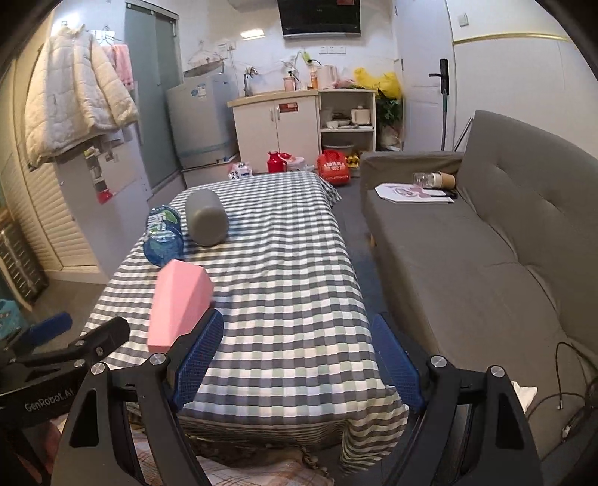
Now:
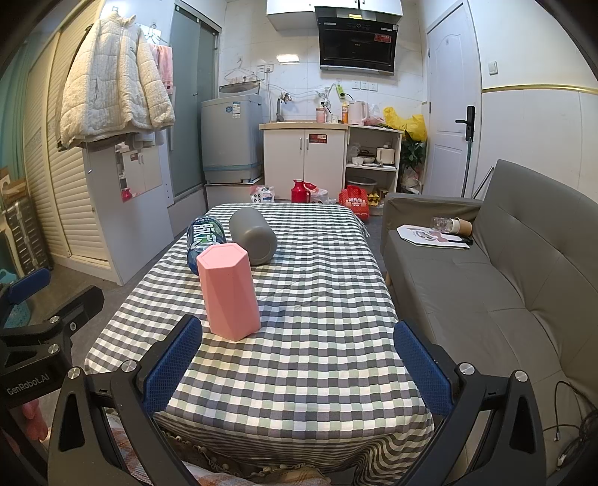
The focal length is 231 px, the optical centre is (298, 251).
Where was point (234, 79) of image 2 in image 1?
[197, 62]
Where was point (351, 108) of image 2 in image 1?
[319, 73]
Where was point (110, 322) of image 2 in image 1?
[86, 325]
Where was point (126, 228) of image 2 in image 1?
[108, 229]
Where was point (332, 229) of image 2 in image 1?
[292, 197]
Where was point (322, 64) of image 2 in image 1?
[285, 33]
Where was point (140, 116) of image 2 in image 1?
[103, 118]
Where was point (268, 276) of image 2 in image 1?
[222, 255]
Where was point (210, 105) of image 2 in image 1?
[176, 92]
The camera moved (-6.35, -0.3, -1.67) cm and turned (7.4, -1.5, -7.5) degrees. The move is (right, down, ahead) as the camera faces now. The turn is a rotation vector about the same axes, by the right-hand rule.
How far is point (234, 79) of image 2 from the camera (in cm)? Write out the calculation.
Same point in image 1: (197, 62)
Lens distortion: too large to triangulate
Depth: about 188.5 cm
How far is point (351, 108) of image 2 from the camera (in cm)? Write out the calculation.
Same point in image 1: (319, 73)
Lens distortion: too large to triangulate
Depth: about 175.5 cm
